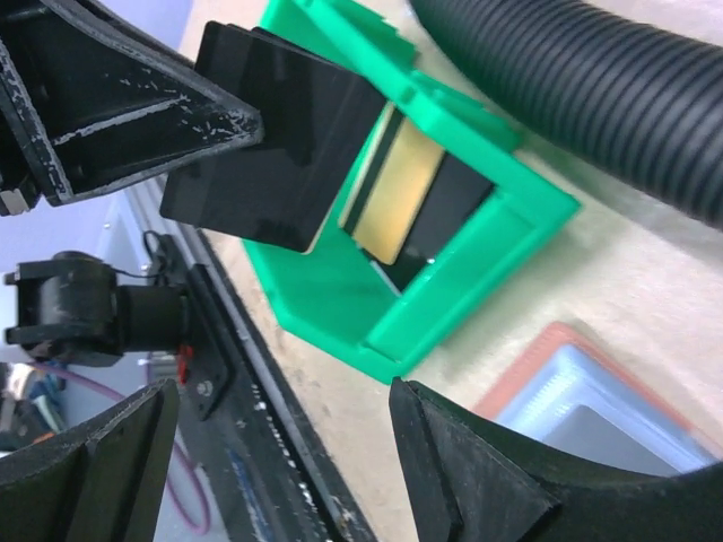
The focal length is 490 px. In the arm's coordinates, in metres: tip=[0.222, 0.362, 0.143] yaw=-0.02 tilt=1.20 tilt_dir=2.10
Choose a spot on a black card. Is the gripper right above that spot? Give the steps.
Black card: at (271, 134)
Going straight down, the gripper lands at: (511, 352)
Offset right in the picture ≈ -0.043 m
Offset up in the picture ≈ 0.092 m
Picture right, in the arm's axes = (cos(yaw), sin(yaw)) = (cos(-0.02), sin(-0.02)) = (1.000, -0.020)
Picture up, in the arm's axes = (-sin(yaw), cos(yaw)) = (0.020, 1.000)
Move = offset right * picture right + offset up * picture up = -0.043 * (1.000, -0.020) + 0.092 * (0.020, 1.000) = (-0.041, 0.093) m
Goal = tip + move = (0.222, 0.362) + (-0.041, 0.093) = (0.181, 0.455) m
Length of the move = sqrt((-0.041)^2 + 0.093^2) = 0.102 m
Lined up (within 0.02 m)? 0.102 >= 0.02, so no
